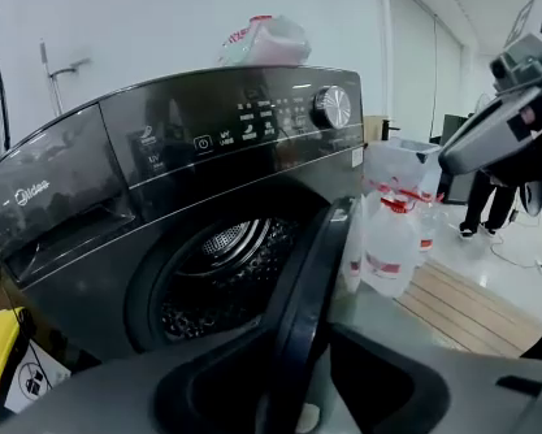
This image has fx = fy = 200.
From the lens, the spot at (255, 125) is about 22.7 cm away.
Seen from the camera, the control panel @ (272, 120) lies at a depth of 23.6 cm.
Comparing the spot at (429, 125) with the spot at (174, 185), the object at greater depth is the spot at (429, 125).
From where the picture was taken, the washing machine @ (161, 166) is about 19.3 cm away.
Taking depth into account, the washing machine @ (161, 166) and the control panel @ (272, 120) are 13.9 cm apart.
